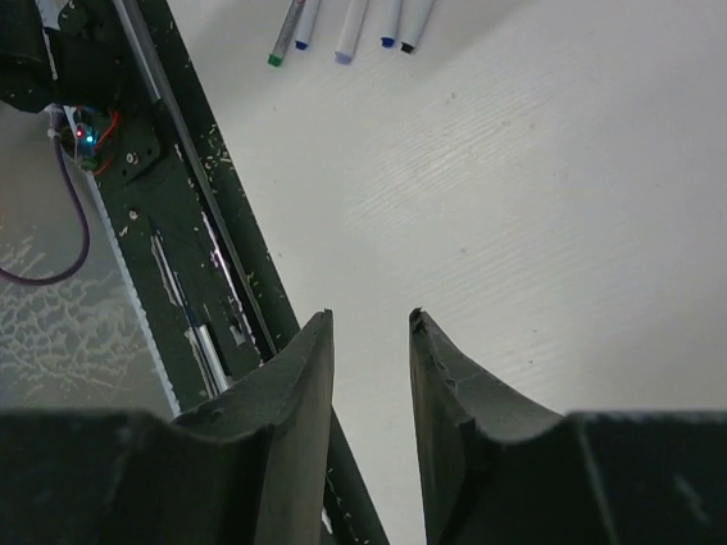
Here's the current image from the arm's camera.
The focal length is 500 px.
From where this photo was taken, how far away is the point at x=634, y=440? In millimetres, please. Return JSON.
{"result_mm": 34}
Please report the distance between the lens and the point at x=623, y=281. In millimetres, please. Return JSON.
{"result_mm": 294}
How far is it from the point at x=117, y=395 over to the point at x=521, y=107? In millimetres, please. Return JSON.
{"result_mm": 472}
Is the point at x=117, y=395 less than 400 mm out from the lens? Return JSON.
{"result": false}
Next, the distance between the point at x=634, y=440 and the point at x=623, y=281. In millimetres, please. Return JSON.
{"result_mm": 295}
